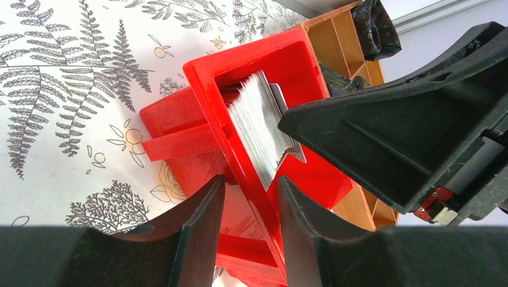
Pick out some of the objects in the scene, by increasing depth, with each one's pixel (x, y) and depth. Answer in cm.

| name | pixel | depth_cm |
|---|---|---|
| stack of white cards | [255, 113] | 14.8 |
| wooden organizer box | [332, 35] | 32.8 |
| black fabric item | [377, 33] | 40.8 |

